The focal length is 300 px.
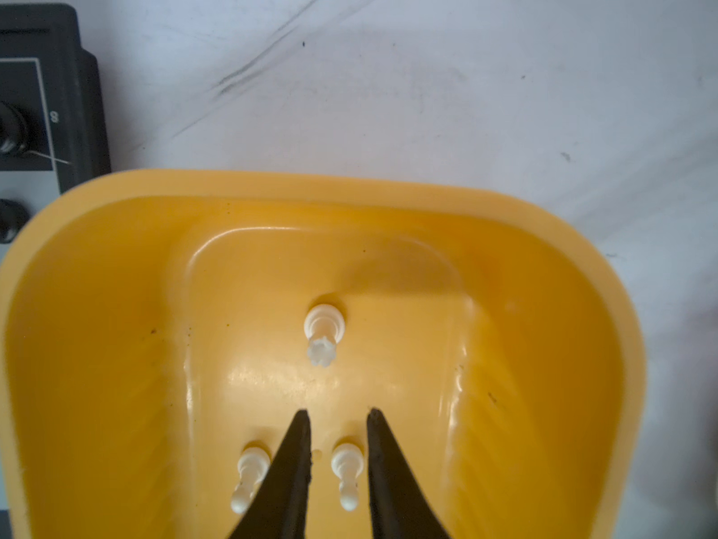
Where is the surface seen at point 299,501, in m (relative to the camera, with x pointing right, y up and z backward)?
(-0.014, -0.049, -0.069)

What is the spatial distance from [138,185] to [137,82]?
0.086m

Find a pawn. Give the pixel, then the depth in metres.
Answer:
[347,470], 0.143 metres

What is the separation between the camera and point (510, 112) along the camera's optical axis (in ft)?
0.408

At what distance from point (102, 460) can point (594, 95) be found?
0.228 metres

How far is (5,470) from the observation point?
0.251 ft

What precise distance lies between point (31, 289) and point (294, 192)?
72 millimetres

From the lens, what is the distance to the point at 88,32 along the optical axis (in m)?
0.108

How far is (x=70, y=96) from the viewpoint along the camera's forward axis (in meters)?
0.095

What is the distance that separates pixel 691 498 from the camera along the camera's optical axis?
17.1 cm

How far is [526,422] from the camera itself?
4.40 inches

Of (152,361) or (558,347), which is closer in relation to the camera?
(558,347)

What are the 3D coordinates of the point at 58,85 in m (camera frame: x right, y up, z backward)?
(-0.106, 0.061, -0.095)

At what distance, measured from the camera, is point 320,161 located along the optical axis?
12.5cm

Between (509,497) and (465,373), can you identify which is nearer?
(509,497)

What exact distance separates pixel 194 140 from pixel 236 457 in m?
0.143

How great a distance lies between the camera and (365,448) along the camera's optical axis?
15.2 centimetres

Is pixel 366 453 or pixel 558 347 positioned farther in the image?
pixel 366 453
